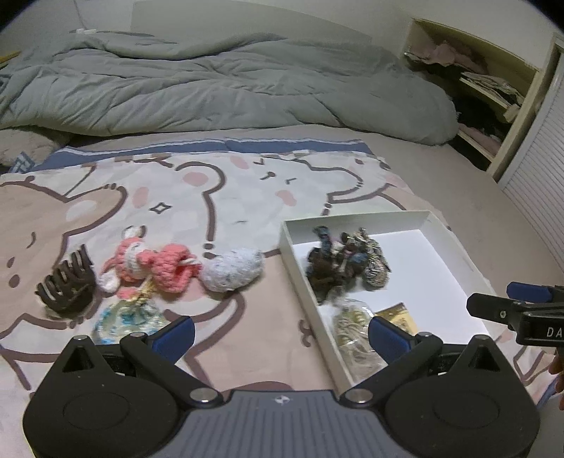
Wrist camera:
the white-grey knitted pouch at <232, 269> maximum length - 0.083 metres.
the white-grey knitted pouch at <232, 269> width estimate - 0.047 metres.
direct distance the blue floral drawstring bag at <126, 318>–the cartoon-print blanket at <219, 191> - 0.278 metres.
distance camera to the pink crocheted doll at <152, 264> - 0.273 metres.
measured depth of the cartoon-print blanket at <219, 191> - 0.438 metres.
